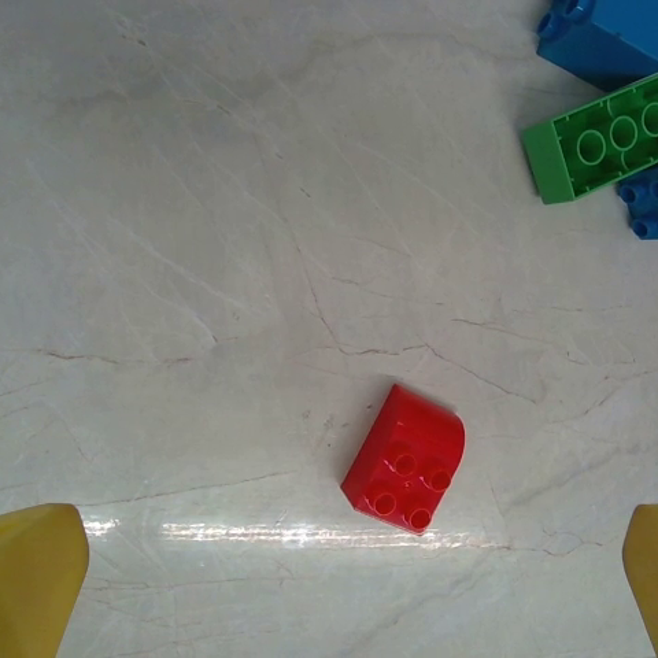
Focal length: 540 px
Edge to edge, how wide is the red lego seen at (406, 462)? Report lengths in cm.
3.5 centimeters
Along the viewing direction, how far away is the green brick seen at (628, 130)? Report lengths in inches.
8.2 inches
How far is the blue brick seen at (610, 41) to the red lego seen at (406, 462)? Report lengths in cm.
17.0 centimeters
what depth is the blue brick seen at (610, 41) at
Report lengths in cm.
19.3 centimeters
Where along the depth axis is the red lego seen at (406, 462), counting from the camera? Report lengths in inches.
7.8 inches
